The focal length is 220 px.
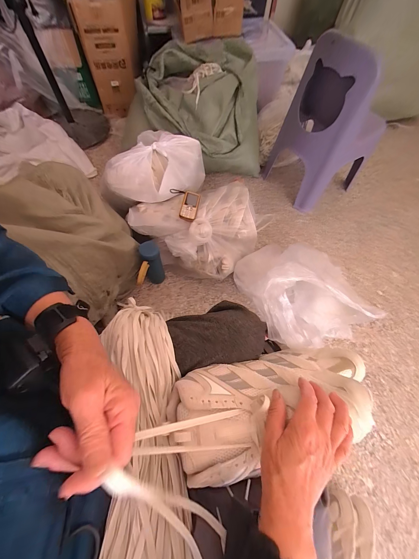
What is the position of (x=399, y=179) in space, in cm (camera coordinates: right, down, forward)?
(106.1, -55.9, 122.7)

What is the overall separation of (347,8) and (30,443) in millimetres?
1863

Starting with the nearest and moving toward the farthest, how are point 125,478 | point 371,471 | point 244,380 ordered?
point 125,478
point 244,380
point 371,471

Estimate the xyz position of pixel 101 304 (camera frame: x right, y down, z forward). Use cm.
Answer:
(-35.7, 8.1, 72.6)

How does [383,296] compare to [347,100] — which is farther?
[383,296]

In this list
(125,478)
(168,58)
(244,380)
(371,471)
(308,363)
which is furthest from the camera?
(168,58)

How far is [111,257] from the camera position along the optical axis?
2.301 feet

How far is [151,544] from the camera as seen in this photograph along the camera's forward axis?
0.805ft

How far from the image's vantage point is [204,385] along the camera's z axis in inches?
12.84

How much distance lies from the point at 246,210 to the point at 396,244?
805mm

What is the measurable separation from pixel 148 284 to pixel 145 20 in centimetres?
114.9

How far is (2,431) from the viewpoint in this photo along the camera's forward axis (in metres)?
0.175

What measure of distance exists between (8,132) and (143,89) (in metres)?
0.910

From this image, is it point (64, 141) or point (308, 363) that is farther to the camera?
point (64, 141)

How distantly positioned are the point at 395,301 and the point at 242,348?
0.897 meters

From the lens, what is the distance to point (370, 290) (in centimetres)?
93.0

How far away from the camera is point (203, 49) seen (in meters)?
0.862

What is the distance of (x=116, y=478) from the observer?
17.5 centimetres

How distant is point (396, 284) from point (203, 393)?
104.1 centimetres

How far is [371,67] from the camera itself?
66.1cm

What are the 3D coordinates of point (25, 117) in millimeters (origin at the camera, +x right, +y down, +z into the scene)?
(-1030, -909, 1233)

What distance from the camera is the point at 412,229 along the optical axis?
1085 millimetres

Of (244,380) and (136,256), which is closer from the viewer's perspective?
(244,380)
